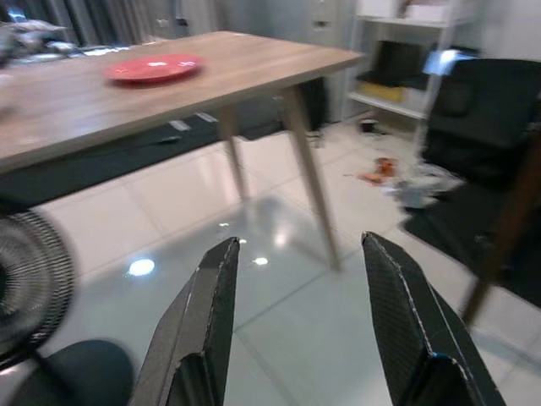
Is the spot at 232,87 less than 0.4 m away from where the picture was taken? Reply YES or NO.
NO

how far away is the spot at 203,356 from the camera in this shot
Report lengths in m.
0.066 m

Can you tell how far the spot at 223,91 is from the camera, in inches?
23.2 in

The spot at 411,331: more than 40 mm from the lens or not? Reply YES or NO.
YES

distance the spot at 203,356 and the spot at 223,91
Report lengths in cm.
57.3 cm

